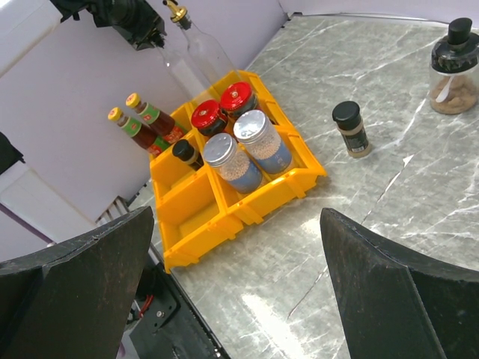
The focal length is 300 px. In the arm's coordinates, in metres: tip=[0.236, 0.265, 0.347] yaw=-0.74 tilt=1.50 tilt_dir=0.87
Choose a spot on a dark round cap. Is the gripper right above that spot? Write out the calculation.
Dark round cap: pixel (346, 115)
Where the gripper would land: (367, 319)
Offset right in the image ≈ 0.050 m (as if seen from straight overhead; perspective puts the point's pixel left of the landing spot)
Offset up in the image ≈ 0.258 m
Image right, in the arm's axes = (cos(yaw), sin(yaw)) = (cos(-0.74), sin(-0.74)) = (0.738, -0.674)
Image up, in the arm's axes = (-sin(yaw), cos(yaw)) = (0.674, 0.738)
Move = offset right × image right + offset up × image up = 0.050 × (0.738, -0.674) + 0.258 × (0.674, 0.738) = (0.211, 0.157) m
Target = tip + move = (0.236, 0.265) + (0.211, 0.157) = (0.447, 0.422) m
Length of the move = √(0.211² + 0.157²) = 0.263 m
Lined up (within 0.02 m)? 0.263 ≥ 0.02, so no
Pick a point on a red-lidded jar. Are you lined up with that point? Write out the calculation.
Red-lidded jar: pixel (208, 119)
Where the gripper would land: (367, 319)
Offset right in the image ≈ -0.182 m
Offset up in the image ≈ 0.336 m
Image right, in the arm's axes = (cos(yaw), sin(yaw)) = (cos(-0.74), sin(-0.74)) = (0.738, -0.674)
Image up, in the arm's axes = (-sin(yaw), cos(yaw)) = (0.674, 0.738)
Move = offset right × image right + offset up × image up = -0.182 × (0.738, -0.674) + 0.336 × (0.674, 0.738) = (0.092, 0.371) m
Target = tip + move = (0.236, 0.265) + (0.092, 0.371) = (0.328, 0.636) m
Length of the move = √(0.092² + 0.371²) = 0.382 m
Lined up (within 0.02 m)? 0.382 ≥ 0.02, so no
